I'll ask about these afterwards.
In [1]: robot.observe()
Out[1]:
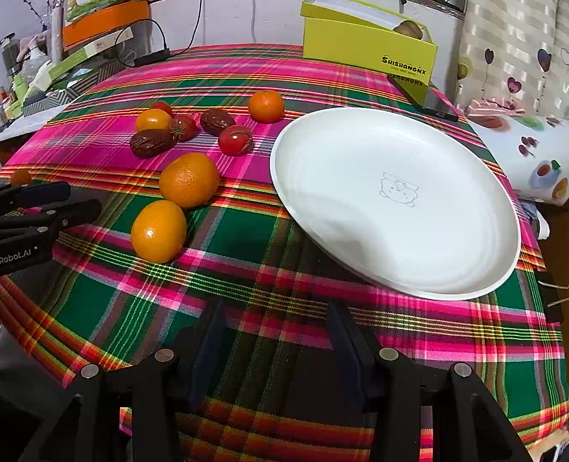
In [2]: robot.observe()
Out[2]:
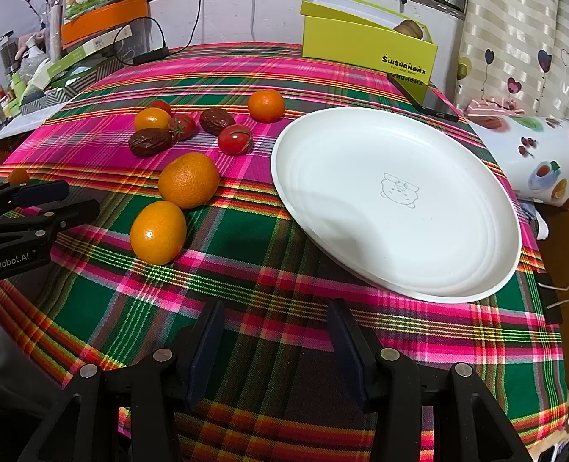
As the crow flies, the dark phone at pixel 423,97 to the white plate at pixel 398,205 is 27.9cm.
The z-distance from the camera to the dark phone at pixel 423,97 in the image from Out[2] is 32.3cm.
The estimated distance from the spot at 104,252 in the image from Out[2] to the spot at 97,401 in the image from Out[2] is 12.1cm.
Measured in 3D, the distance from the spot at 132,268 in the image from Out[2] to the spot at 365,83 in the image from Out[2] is 40.7cm.
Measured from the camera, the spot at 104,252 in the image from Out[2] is 14.2cm away.
